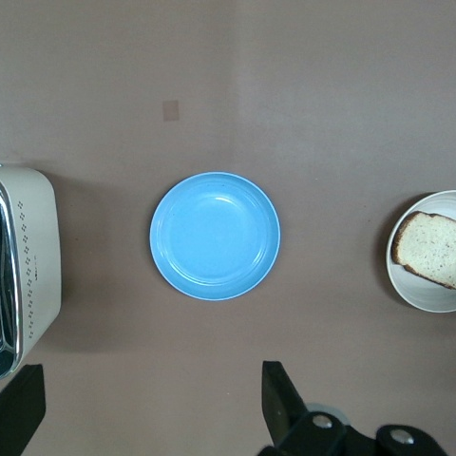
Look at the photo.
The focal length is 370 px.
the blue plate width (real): 200 millimetres
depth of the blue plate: 576 millimetres
